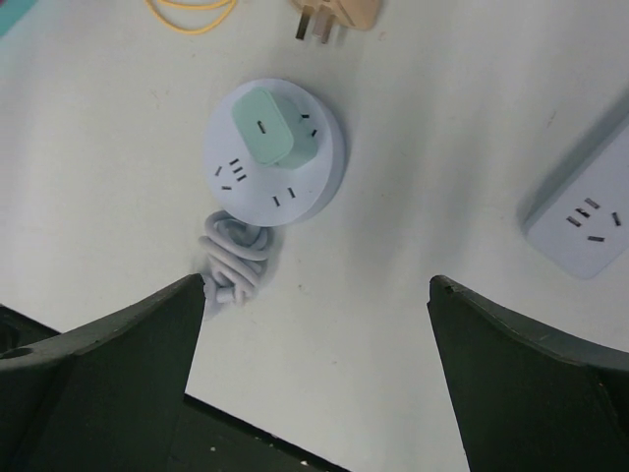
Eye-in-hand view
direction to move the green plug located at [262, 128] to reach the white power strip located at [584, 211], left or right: right
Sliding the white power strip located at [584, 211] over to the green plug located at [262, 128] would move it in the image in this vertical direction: up.
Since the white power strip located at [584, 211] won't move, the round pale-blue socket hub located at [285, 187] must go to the right in the image to meet it.
